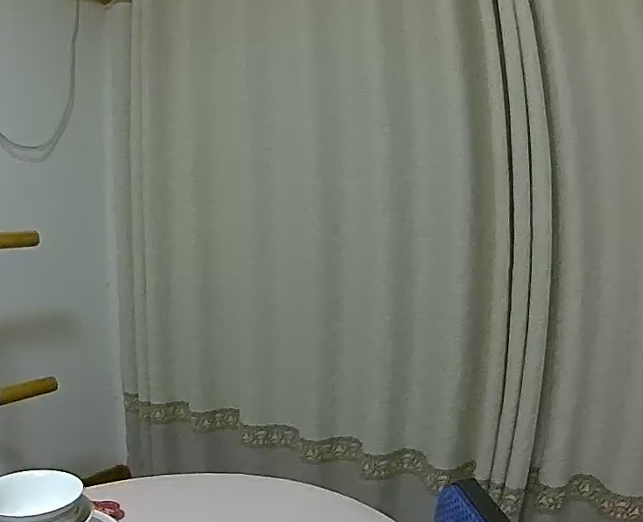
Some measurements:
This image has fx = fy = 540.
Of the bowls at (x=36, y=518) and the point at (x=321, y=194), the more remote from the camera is the point at (x=321, y=194).
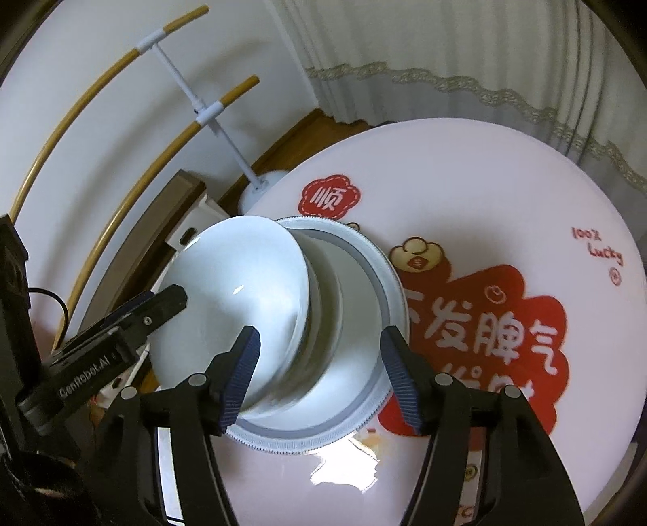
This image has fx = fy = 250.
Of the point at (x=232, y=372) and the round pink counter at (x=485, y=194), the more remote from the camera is the round pink counter at (x=485, y=194).
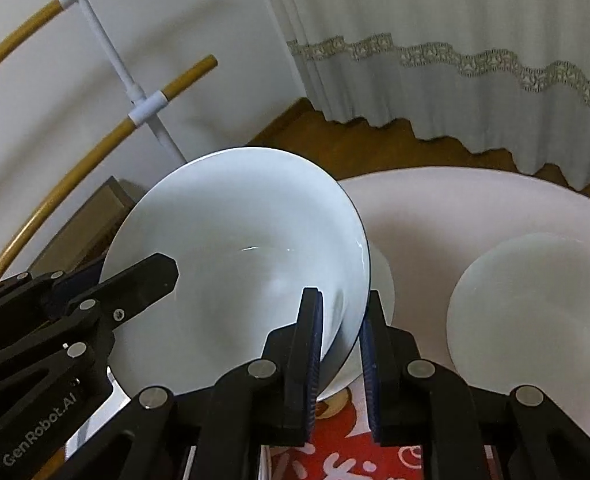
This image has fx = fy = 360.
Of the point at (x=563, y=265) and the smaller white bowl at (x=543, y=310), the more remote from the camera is the smaller white bowl at (x=543, y=310).
